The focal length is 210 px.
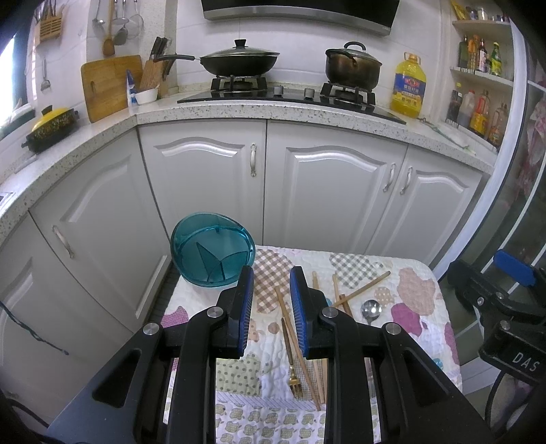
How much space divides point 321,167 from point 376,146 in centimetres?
18.9

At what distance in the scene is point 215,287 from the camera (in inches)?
10.16

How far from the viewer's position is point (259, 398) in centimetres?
22.9

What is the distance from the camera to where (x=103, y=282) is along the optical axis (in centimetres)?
48.8

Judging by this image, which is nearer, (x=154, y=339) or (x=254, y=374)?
(x=154, y=339)

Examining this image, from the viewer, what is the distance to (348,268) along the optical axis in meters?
0.423

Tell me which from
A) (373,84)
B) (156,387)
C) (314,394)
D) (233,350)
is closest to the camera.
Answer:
(156,387)

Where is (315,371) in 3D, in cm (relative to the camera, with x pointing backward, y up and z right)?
(-26.0, -22.8, 7.0)

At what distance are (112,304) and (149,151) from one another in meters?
0.548

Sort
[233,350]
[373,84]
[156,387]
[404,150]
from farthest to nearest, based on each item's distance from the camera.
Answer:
[373,84]
[404,150]
[233,350]
[156,387]

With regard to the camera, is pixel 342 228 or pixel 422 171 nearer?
pixel 422 171

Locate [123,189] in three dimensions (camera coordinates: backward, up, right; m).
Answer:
(-0.568, 0.114, -0.486)

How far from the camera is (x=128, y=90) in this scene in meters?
0.651

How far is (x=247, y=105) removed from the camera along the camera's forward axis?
49.7cm

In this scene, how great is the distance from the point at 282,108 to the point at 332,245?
0.567 meters

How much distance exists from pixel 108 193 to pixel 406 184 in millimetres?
973

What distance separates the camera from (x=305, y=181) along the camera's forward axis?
2.177ft

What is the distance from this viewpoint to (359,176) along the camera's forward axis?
624 millimetres

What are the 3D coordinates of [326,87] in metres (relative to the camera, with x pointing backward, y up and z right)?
(-0.698, 0.546, 0.225)

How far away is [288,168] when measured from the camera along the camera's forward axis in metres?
0.640

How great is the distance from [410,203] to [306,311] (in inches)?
30.78

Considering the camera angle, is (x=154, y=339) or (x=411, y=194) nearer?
(x=154, y=339)

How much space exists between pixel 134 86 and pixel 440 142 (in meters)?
1.273
